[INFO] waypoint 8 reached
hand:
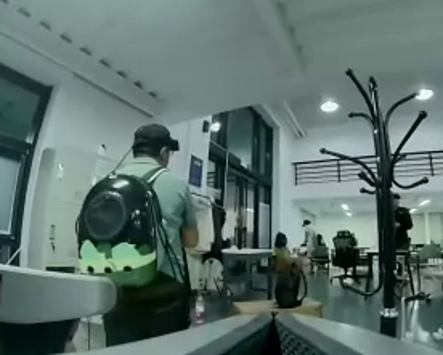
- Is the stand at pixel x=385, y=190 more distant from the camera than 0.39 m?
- Yes.
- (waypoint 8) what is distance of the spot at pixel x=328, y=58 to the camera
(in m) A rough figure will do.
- About 2.1 m.
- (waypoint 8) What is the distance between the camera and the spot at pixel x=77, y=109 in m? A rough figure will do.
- About 2.5 m.
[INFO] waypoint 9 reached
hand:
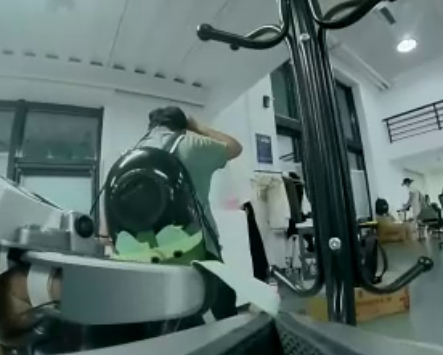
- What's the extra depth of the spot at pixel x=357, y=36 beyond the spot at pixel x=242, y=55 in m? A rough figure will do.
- About 2.0 m.
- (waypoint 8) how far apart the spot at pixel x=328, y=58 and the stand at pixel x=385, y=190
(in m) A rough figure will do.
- About 2.0 m.
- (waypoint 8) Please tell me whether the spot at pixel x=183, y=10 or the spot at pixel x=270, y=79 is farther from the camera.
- The spot at pixel x=270, y=79.
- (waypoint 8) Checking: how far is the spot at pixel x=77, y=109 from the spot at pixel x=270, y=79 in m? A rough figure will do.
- About 2.1 m.
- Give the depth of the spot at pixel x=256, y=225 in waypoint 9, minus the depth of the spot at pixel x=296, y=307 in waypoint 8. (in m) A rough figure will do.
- 0.8 m.
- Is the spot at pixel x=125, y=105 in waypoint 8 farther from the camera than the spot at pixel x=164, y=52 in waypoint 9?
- Yes.
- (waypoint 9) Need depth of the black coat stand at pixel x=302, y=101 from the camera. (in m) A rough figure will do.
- About 0.3 m.
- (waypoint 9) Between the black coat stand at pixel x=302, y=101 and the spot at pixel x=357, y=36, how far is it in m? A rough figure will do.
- About 6.0 m.
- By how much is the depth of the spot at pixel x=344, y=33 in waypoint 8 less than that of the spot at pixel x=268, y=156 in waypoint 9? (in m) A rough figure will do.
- 1.9 m.
